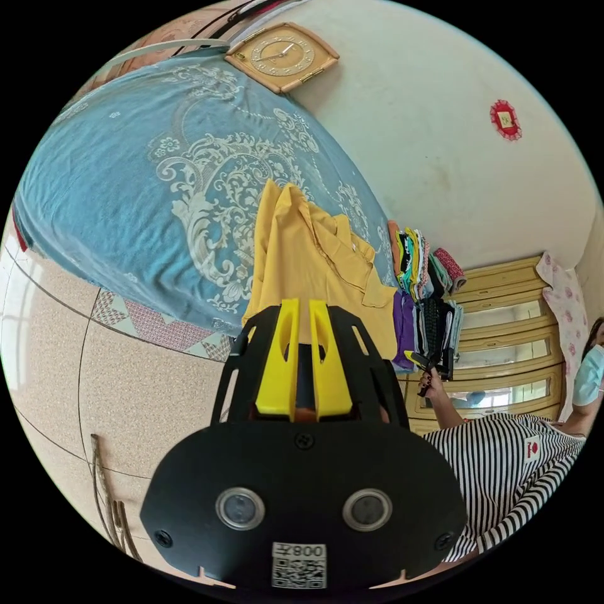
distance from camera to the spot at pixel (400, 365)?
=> 77 cm
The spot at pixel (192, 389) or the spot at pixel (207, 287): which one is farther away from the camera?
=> the spot at pixel (192, 389)
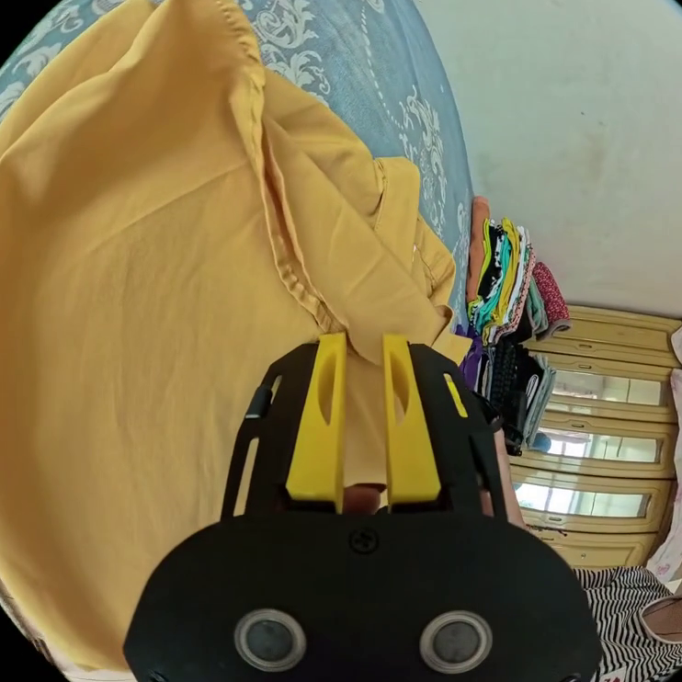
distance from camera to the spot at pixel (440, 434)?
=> 7 cm
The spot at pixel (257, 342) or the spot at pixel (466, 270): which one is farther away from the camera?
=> the spot at pixel (466, 270)
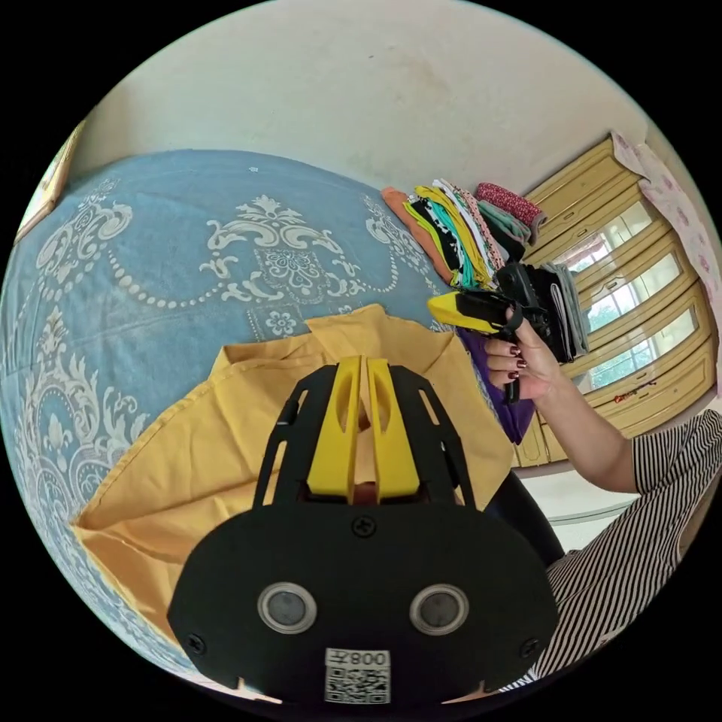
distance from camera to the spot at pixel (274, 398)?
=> 18 cm
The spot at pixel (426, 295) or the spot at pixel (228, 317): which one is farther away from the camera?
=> the spot at pixel (426, 295)
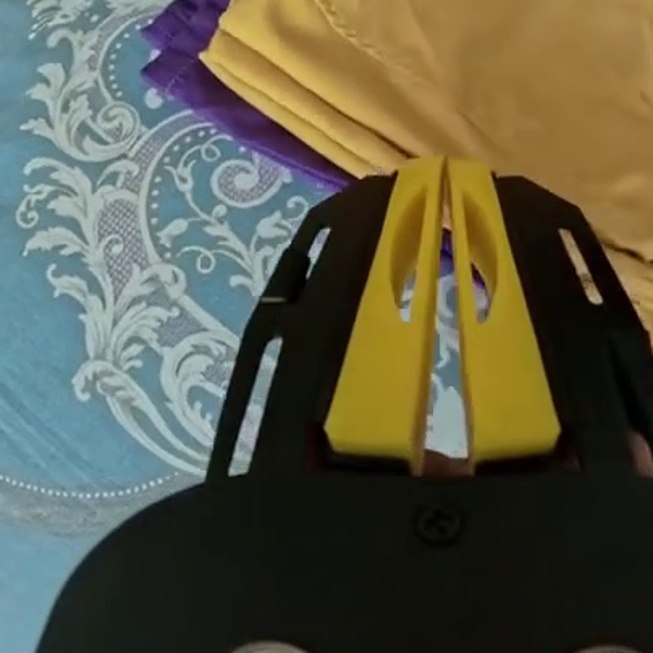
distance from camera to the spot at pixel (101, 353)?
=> 27 cm
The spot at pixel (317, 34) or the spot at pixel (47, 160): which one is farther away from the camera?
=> the spot at pixel (47, 160)
